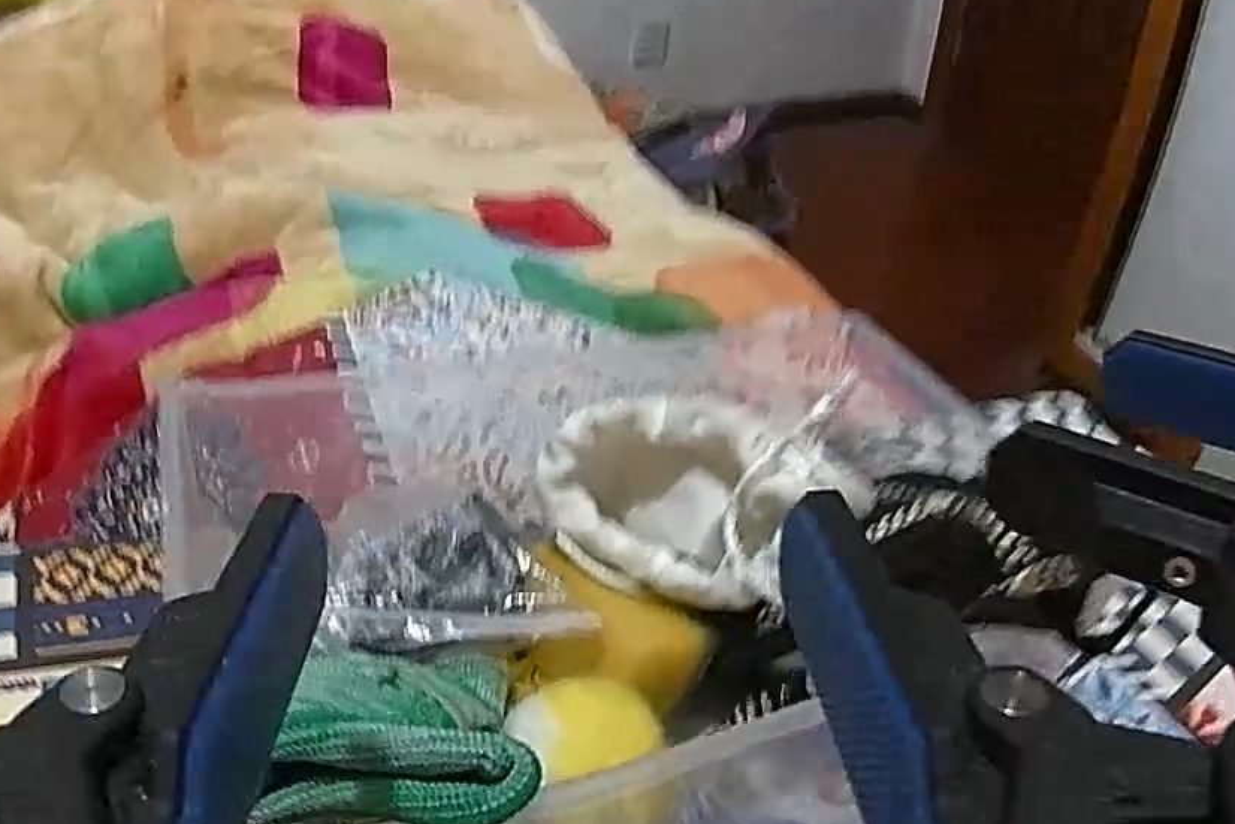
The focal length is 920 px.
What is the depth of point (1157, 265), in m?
1.203
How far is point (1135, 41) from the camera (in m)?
1.673
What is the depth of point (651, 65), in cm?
197.8
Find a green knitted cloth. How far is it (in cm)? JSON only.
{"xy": [401, 739], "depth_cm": 14.5}
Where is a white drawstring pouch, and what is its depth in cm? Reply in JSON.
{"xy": [675, 497], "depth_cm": 25.6}
